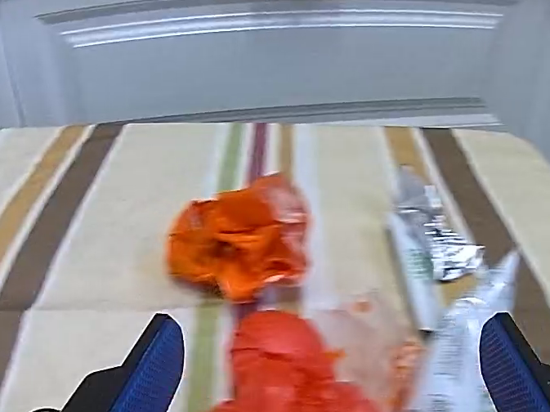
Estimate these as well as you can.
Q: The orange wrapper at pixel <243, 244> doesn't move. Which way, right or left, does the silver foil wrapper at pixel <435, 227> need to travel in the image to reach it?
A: Left
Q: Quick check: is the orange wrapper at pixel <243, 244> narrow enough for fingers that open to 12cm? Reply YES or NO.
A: YES
